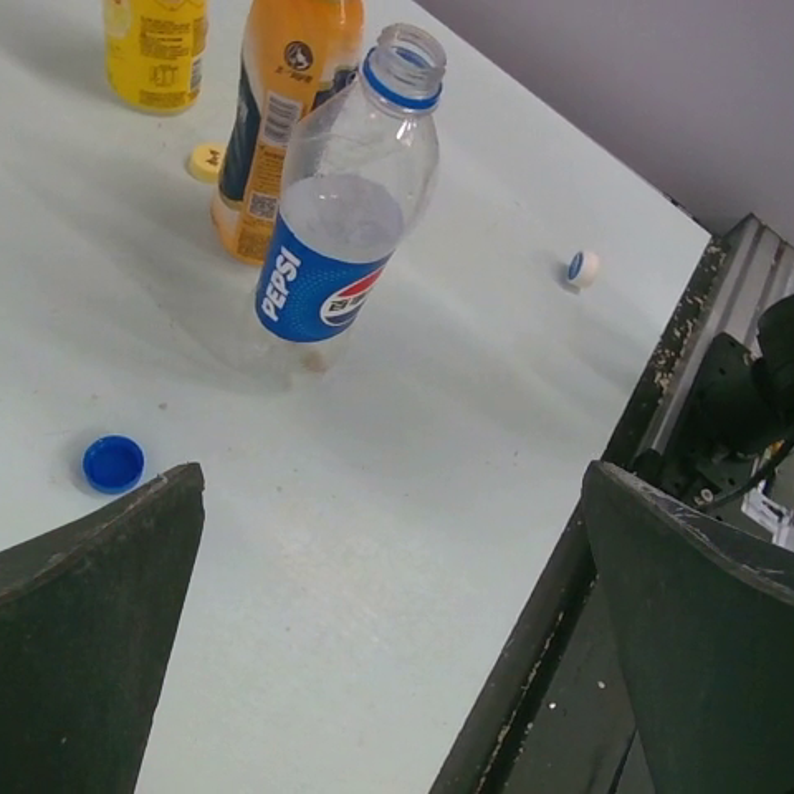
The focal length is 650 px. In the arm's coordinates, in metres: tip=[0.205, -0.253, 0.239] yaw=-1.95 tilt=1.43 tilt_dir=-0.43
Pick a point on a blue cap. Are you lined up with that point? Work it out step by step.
Blue cap: at (114, 462)
Spot straight below the gripper: (250, 649)
Gap right in the image ~ -0.085 m
Gap up in the image ~ 0.091 m
Image right, in the arm's axes = (cos(yaw), sin(yaw)) = (cos(-1.95), sin(-1.95)) = (-0.370, -0.929)
Image up, in the arm's axes = (-sin(yaw), cos(yaw)) = (0.929, -0.370)
Move = gap right * image right + gap up * image up = -0.085 * (-0.370, -0.929) + 0.091 * (0.929, -0.370) = (0.116, 0.045) m
Target = tip + move = (0.205, -0.253) + (0.116, 0.045) = (0.321, -0.208) m
Length of the move = sqrt(0.116**2 + 0.045**2) = 0.124 m
Lined up (within 0.02 m)? 0.124 >= 0.02, so no
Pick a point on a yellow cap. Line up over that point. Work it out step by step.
Yellow cap: at (205, 161)
Spot straight below the gripper: (250, 649)
Gap right in the image ~ -0.071 m
Gap up in the image ~ 0.328 m
Image right, in the arm's axes = (cos(yaw), sin(yaw)) = (cos(-1.95), sin(-1.95)) = (-0.370, -0.929)
Image up, in the arm's axes = (-sin(yaw), cos(yaw)) = (0.929, -0.370)
Move = gap right * image right + gap up * image up = -0.071 * (-0.370, -0.929) + 0.328 * (0.929, -0.370) = (0.331, -0.055) m
Target = tip + move = (0.205, -0.253) + (0.331, -0.055) = (0.536, -0.308) m
Length of the move = sqrt(0.331**2 + (-0.055)**2) = 0.336 m
Lined up already (within 0.02 m)? 0.336 >= 0.02, so no
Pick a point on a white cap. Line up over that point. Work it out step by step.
White cap: at (584, 265)
Spot straight below the gripper: (250, 649)
Gap right in the image ~ 0.234 m
Gap up in the image ~ 0.305 m
Image right, in the arm's axes = (cos(yaw), sin(yaw)) = (cos(-1.95), sin(-1.95)) = (-0.370, -0.929)
Image up, in the arm's axes = (-sin(yaw), cos(yaw)) = (0.929, -0.370)
Move = gap right * image right + gap up * image up = 0.234 * (-0.370, -0.929) + 0.305 * (0.929, -0.370) = (0.197, -0.330) m
Target = tip + move = (0.205, -0.253) + (0.197, -0.330) = (0.402, -0.583) m
Length of the move = sqrt(0.197**2 + (-0.330)**2) = 0.384 m
Lined up already (within 0.02 m)? 0.384 >= 0.02, so no
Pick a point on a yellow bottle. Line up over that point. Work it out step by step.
Yellow bottle: at (154, 37)
Spot straight below the gripper: (250, 649)
Gap right in the image ~ -0.116 m
Gap up in the image ~ 0.368 m
Image right, in the arm's axes = (cos(yaw), sin(yaw)) = (cos(-1.95), sin(-1.95)) = (-0.370, -0.929)
Image up, in the arm's axes = (-sin(yaw), cos(yaw)) = (0.929, -0.370)
Move = gap right * image right + gap up * image up = -0.116 * (-0.370, -0.929) + 0.368 * (0.929, -0.370) = (0.385, -0.028) m
Target = tip + move = (0.205, -0.253) + (0.385, -0.028) = (0.590, -0.281) m
Length of the move = sqrt(0.385**2 + (-0.028)**2) = 0.386 m
Lined up already (within 0.02 m)? 0.386 >= 0.02, so no
